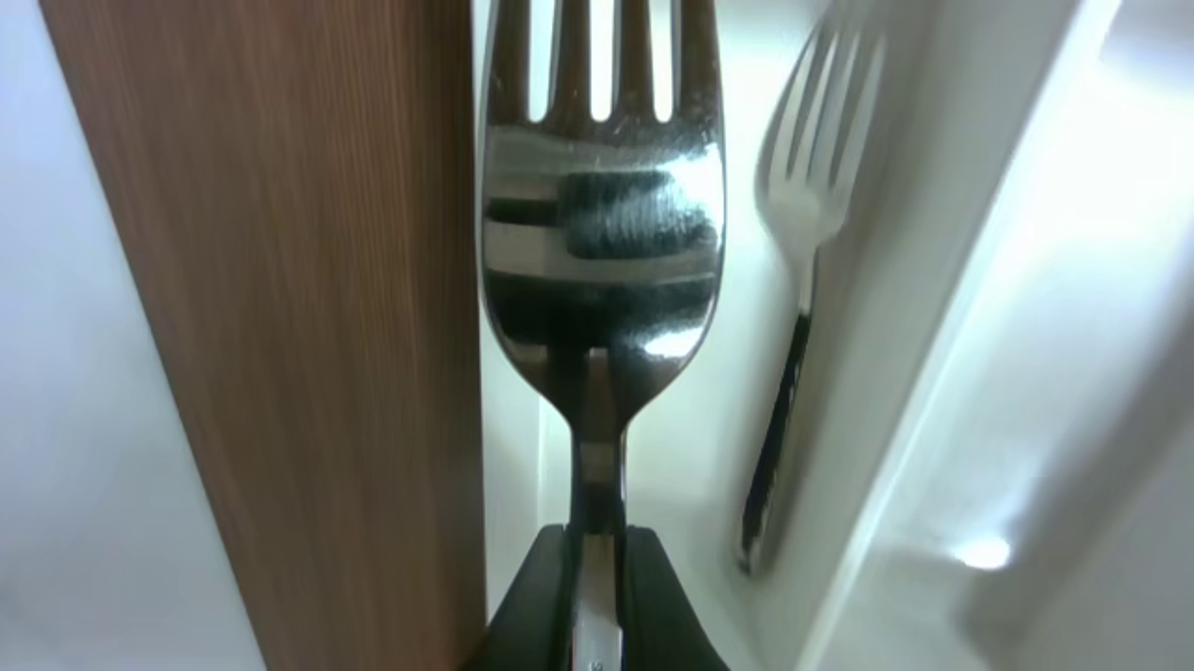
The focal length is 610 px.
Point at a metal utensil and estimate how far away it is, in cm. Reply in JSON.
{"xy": [603, 189], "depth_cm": 7.4}
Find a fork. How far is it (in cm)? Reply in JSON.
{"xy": [823, 127], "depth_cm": 16.6}
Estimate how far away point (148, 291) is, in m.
0.280
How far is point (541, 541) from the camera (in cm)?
8.5
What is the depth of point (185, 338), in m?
0.289
